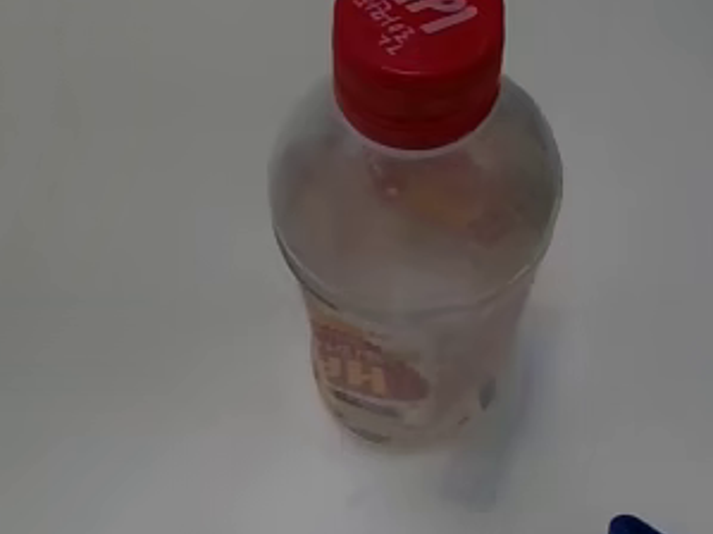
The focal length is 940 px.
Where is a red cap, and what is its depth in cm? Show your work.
Location: (411, 34)
Edges: (332, 47), (504, 47)
Size in pixels = 504 - 332 = 172 px
Physical size ~ 2.9 cm
Depth = focal length * physical size / size in pixels = 940 * 2.9 / 172 = 15.8 cm
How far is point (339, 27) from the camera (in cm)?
16.3
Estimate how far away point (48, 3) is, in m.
0.44
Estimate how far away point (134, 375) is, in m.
0.37
